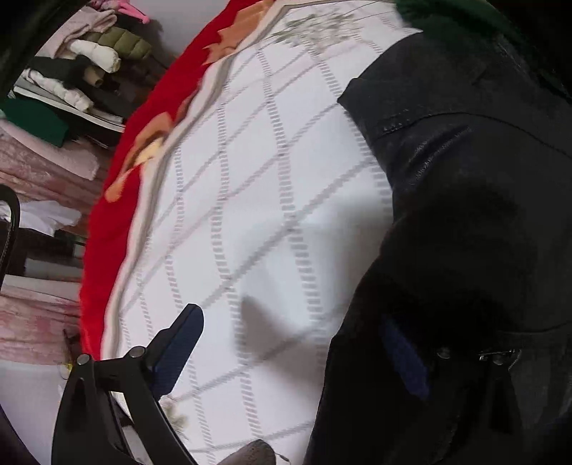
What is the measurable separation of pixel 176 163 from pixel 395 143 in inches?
8.72

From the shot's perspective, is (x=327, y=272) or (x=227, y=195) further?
(x=227, y=195)

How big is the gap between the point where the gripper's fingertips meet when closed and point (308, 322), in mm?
21

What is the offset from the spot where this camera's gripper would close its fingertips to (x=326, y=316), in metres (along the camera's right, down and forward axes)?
(0.024, 0.010, -0.005)

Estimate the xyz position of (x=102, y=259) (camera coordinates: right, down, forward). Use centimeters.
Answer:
(-29.6, 3.0, 25.7)

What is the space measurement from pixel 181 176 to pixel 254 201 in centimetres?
10.9

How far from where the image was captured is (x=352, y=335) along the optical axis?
0.102 m

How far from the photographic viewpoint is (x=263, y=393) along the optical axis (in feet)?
0.431

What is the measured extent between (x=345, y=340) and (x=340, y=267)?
0.141ft

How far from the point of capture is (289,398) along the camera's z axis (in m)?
0.123

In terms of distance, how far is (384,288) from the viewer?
99 millimetres

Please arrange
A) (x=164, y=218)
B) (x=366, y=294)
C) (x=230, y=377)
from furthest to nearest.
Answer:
(x=164, y=218) → (x=230, y=377) → (x=366, y=294)

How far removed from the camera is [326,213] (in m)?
0.135

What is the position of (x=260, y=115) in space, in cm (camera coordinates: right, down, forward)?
(-2.4, -11.5, 17.5)

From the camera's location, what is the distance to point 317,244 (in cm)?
13.4

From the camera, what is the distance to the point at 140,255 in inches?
8.71

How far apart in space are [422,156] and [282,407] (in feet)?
0.590

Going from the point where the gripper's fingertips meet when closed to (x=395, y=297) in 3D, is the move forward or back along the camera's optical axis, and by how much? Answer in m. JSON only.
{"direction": "back", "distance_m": 0.037}

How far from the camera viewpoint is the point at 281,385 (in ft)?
0.417

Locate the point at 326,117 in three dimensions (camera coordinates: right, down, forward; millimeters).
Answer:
(30, -94, 145)

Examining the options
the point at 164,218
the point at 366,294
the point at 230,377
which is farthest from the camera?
the point at 164,218

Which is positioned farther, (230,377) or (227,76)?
(227,76)

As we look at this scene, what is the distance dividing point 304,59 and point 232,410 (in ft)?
1.113

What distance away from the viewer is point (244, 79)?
7.87 inches

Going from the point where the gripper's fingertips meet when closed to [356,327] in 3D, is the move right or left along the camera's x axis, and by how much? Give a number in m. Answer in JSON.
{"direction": "right", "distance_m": 0.036}

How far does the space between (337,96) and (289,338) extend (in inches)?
7.26

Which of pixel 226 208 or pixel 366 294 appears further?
pixel 226 208
